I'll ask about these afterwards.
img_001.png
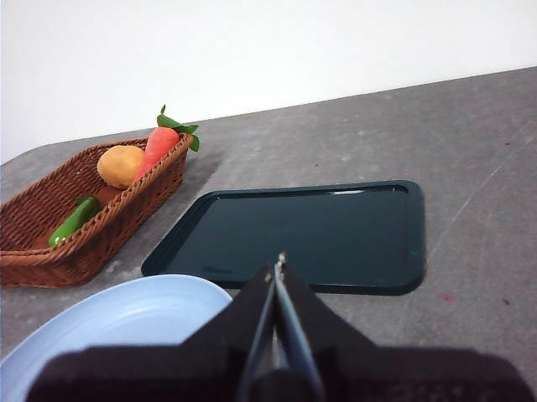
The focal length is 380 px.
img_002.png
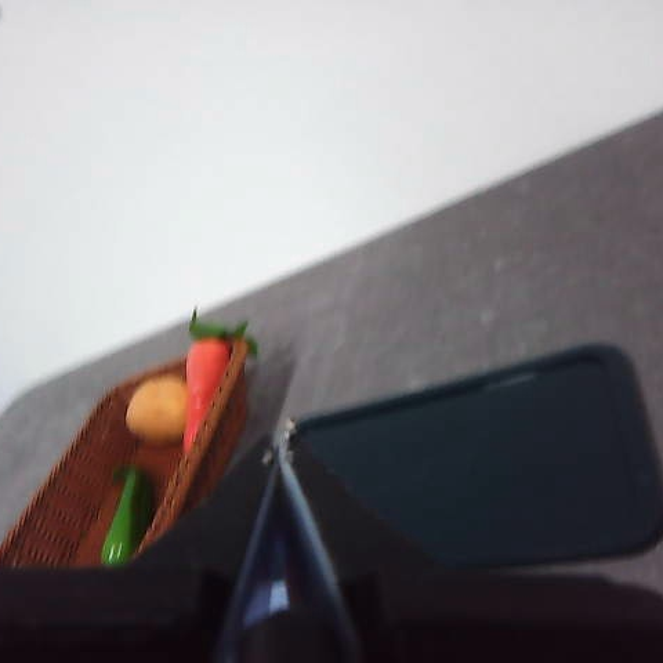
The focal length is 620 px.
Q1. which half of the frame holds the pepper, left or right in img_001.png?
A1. left

